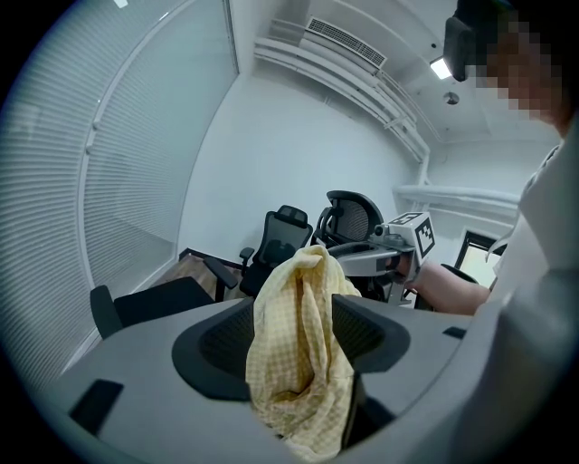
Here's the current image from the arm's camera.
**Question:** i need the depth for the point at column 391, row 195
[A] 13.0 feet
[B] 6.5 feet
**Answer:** B

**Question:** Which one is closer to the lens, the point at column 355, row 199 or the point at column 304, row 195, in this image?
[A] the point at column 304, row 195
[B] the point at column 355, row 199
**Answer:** B

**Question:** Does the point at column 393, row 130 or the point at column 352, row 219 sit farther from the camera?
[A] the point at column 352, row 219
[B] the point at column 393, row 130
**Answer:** B

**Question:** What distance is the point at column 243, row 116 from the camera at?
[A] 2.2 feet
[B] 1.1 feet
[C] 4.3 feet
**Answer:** C

